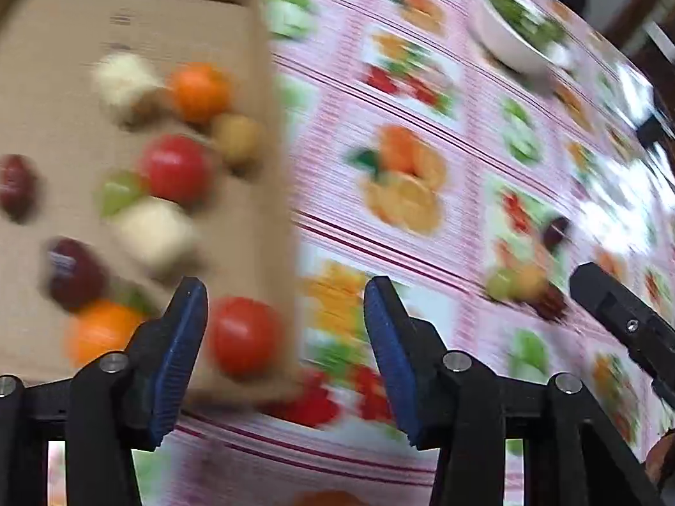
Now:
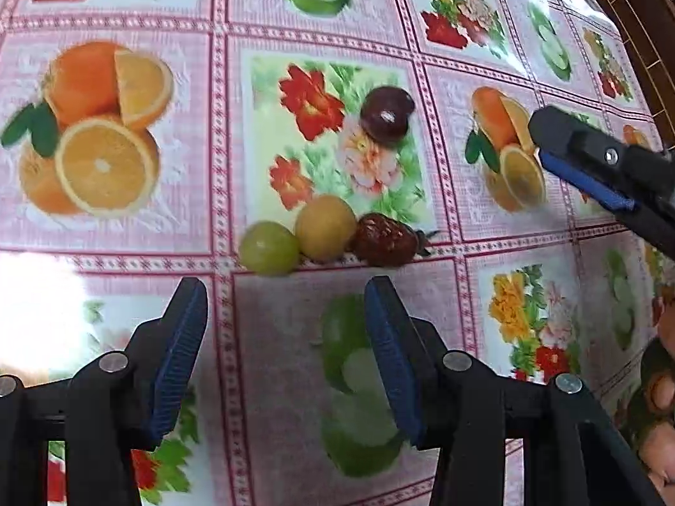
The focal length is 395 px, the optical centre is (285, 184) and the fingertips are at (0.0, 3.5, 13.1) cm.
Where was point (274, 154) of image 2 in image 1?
[498, 235]
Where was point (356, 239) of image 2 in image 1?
[544, 297]
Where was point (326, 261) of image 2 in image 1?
[521, 305]
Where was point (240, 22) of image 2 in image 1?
[481, 151]
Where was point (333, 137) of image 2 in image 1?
[528, 238]
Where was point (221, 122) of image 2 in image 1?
[473, 205]
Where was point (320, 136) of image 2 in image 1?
[521, 235]
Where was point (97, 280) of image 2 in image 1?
[401, 269]
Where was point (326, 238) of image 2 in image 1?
[531, 291]
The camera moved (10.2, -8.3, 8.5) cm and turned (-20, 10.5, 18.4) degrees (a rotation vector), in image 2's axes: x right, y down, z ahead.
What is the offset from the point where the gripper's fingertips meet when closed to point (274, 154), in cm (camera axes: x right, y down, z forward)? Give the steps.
In image 1: (498, 235)
Lens distortion: too large to triangulate
Depth by eye ≈ 18.3 cm
Right of the camera = (x - centre x) · depth / focal length = (274 - 285) · 18.3 / 395 = -0.5 cm
Down from the camera = (y - centre y) · depth / focal length = (154 - 184) · 18.3 / 395 = -1.4 cm
From the fingertips = (right, down, depth) - fingertips = (-0.5, -1.4, 18.3) - (0.0, 3.5, 13.1) = (-0.5, -4.9, 5.2) cm
If I closed now, would that point be between the fingertips? no
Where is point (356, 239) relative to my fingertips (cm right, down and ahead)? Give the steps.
In image 1: (544, 297)
Lens distortion: large, but it mostly cancels out here
Corrected for the turn = (544, 297) rotated by (20, -10.5, -18.4) degrees = (449, 87)
Shift in y = 87 - 239 = -152 px
Pixels from centre = 87 - 184 = -97 px
Depth = (focal length · move down - pixels from centre · move ahead) / shift = (395 · (-8.3) - (-97) · 8.5) / (-152) = (-3278.5 - (-824.5)) / (-152) = -2454 / (-152) = 16.1 cm
Right of the camera = (x - centre x) · depth / focal length = (356 - 285) · 16.1 / 395 = 2.9 cm
Down from the camera = (y - centre y) · depth / focal length = (239 - 184) · 16.1 / 395 = 2.2 cm
From the fingertips = (right, down, depth) - fingertips = (2.9, 2.2, 16.1) - (0.0, 3.5, 13.1) = (2.9, -1.3, 3.0) cm
If I closed now, would that point be between the fingertips? no
